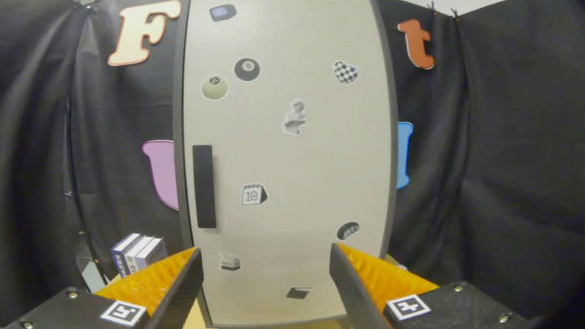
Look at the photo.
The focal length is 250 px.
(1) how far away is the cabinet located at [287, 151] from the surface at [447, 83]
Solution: 1.036 m
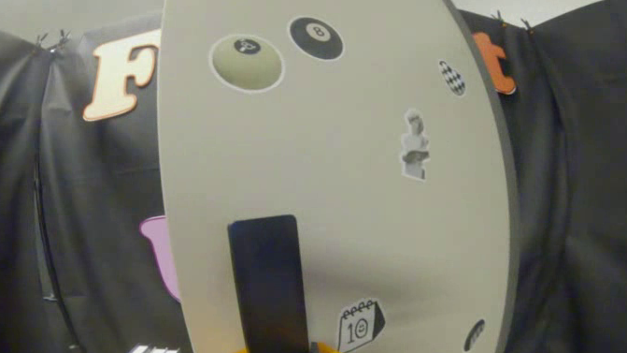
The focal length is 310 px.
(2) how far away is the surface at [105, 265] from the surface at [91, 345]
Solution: 0.321 m
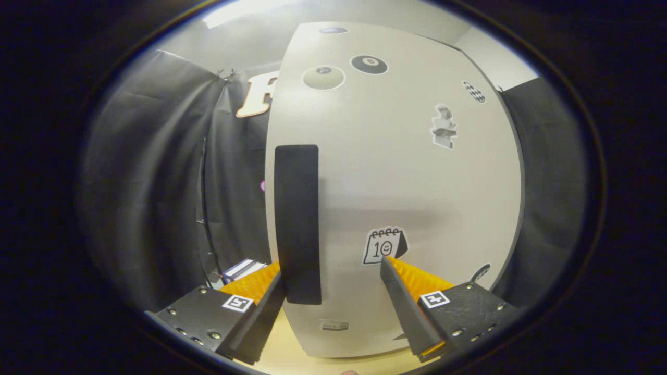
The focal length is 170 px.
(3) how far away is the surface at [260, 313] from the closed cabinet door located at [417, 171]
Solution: 0.174 m
